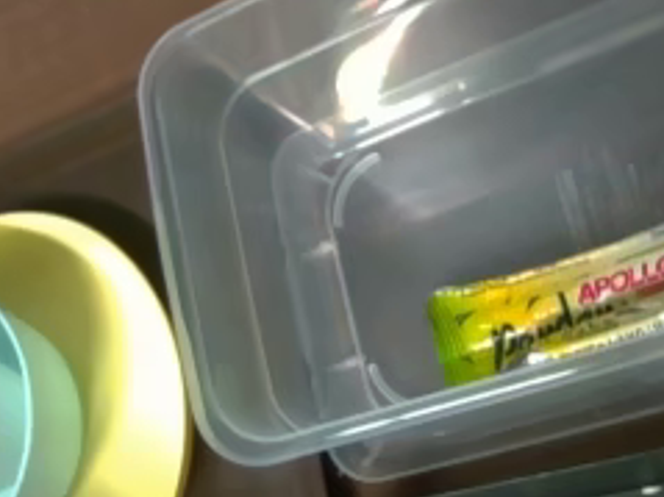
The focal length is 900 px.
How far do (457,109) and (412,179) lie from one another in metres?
0.03

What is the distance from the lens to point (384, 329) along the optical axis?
0.33 metres

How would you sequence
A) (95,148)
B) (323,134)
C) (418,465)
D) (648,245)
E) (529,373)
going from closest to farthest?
(529,373) → (648,245) → (418,465) → (323,134) → (95,148)

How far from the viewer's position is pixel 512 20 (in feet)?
1.01

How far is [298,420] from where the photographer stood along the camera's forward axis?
0.888 ft

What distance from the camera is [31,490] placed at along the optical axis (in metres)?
0.33

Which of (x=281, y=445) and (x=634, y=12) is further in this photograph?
(x=634, y=12)

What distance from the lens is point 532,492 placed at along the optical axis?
292mm

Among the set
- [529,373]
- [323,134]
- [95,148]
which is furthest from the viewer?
[95,148]

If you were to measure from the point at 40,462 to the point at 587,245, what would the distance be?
21.2cm

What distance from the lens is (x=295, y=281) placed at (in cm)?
33.9

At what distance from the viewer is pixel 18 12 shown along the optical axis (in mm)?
448

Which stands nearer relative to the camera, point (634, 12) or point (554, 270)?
point (554, 270)

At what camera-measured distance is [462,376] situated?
28.9 centimetres

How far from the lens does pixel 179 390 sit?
347 mm

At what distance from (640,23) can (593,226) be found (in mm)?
73

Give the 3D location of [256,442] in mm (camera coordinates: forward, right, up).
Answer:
(232, -19, -51)

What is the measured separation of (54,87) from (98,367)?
0.14m

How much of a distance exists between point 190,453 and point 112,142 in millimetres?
144

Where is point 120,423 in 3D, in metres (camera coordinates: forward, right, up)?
(0.359, -0.085, -0.071)

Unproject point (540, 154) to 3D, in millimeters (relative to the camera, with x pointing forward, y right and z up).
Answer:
(321, 74, 33)

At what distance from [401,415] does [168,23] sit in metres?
0.25
